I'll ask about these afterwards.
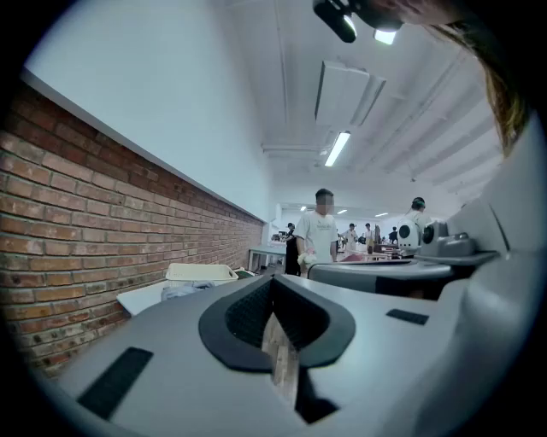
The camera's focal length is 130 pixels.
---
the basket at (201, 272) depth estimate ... 71.5 centimeters
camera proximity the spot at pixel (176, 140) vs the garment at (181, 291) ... the garment at (181, 291)
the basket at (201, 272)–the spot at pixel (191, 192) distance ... 59.4 centimeters
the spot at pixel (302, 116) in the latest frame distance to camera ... 192.7 centimeters
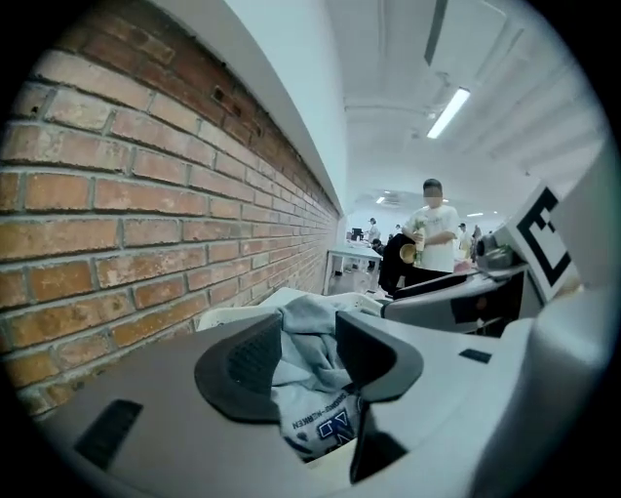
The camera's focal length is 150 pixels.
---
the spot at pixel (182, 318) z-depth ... 25.2 centimeters
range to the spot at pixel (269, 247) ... 60.1 centimeters
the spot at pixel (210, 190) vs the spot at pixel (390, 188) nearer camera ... the spot at pixel (210, 190)
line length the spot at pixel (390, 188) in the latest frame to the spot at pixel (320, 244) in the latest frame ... 236.5 centimeters
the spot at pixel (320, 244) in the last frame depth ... 161.2 centimeters
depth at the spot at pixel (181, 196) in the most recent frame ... 23.0 centimeters
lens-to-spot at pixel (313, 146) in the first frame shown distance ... 231.3 centimeters
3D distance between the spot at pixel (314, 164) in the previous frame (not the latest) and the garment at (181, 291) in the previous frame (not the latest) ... 351.9 centimeters
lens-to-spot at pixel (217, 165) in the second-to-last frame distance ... 98.1 centimeters
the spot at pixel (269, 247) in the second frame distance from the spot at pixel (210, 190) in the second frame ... 33.8 centimeters
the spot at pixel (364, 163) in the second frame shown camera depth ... 273.9 centimeters
